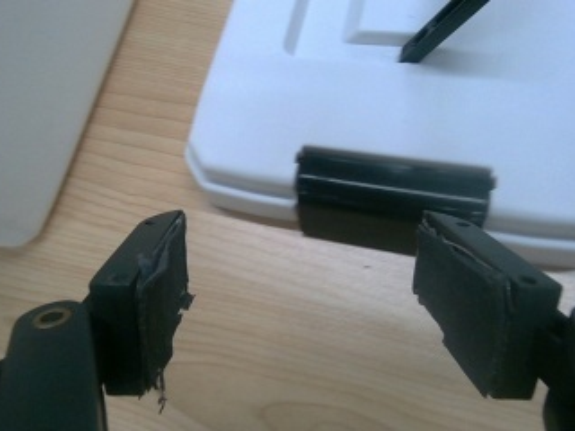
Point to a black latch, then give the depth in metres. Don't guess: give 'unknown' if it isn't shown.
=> <394, 185>, 0.14 m
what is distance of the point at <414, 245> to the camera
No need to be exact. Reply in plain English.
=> Around 0.16 m.
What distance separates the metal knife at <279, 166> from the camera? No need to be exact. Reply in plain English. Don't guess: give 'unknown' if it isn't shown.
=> unknown
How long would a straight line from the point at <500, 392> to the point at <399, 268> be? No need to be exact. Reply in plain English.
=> Around 0.09 m, point to point.
